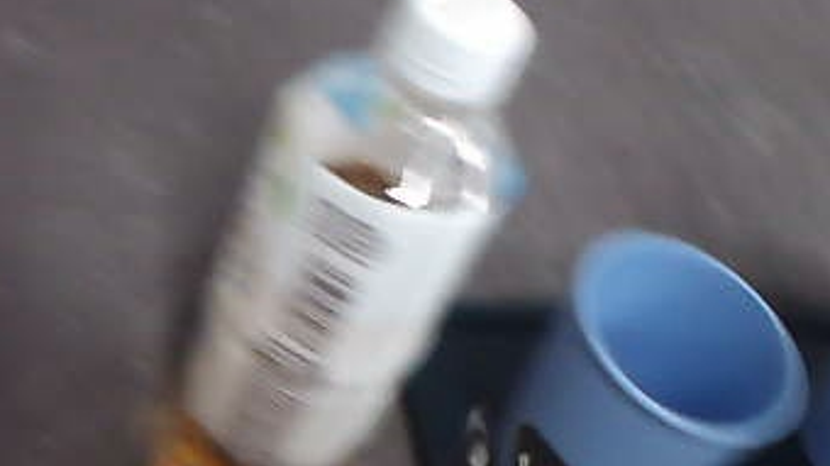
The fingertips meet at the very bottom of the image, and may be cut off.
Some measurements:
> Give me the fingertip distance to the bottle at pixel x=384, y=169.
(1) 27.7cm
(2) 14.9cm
2
